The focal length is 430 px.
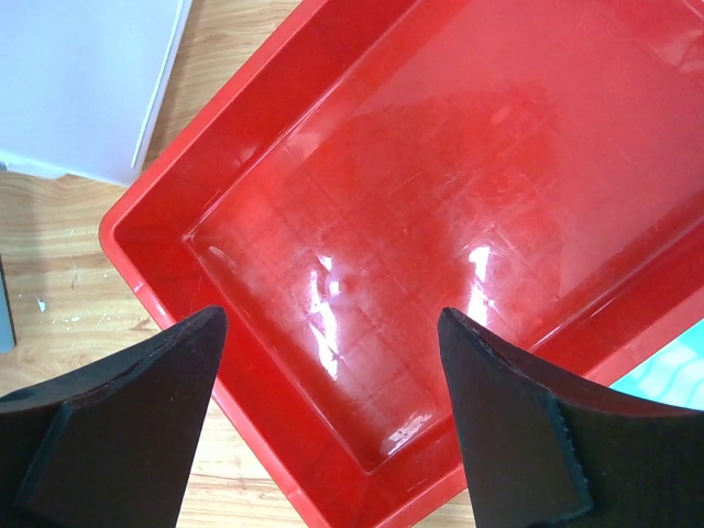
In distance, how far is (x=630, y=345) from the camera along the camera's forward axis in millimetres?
229

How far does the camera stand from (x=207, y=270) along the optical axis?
0.370m

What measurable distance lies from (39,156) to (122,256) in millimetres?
103

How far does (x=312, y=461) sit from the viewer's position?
0.300 metres

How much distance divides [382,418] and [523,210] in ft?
0.628

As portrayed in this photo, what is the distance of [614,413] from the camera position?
5.9 centimetres

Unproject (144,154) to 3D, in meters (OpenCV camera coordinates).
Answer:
(-0.183, -0.095, 0.380)

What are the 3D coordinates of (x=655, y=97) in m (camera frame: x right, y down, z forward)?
(0.210, -0.113, 0.291)

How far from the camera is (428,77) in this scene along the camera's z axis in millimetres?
325

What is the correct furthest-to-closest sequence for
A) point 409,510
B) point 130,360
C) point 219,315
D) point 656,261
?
point 656,261
point 409,510
point 219,315
point 130,360

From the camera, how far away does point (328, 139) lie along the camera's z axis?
0.344 metres

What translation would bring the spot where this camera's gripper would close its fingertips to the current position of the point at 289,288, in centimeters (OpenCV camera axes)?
(-4.2, 0.3, 20.4)

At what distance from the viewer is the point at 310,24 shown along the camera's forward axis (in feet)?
0.904

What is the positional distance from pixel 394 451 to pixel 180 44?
0.392 m

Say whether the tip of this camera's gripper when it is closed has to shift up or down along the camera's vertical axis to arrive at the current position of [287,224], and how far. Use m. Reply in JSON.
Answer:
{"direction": "up", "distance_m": 0.049}

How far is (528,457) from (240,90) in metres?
0.273

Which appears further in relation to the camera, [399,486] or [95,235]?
[95,235]

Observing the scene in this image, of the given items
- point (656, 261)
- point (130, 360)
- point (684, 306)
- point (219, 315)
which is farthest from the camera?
point (656, 261)

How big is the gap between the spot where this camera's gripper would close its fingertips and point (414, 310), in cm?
19.1

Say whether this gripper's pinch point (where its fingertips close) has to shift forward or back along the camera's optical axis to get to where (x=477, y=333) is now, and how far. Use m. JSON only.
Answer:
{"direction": "back", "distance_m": 0.034}

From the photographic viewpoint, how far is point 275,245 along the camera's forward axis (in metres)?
0.356

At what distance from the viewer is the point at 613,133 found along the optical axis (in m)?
0.297

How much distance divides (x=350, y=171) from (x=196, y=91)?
16.1 centimetres

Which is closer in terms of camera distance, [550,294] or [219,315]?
[219,315]

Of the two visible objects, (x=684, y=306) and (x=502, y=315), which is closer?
(x=684, y=306)

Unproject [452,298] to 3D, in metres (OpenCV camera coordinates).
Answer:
(0.078, 0.028, 0.324)

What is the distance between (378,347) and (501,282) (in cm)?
10.5
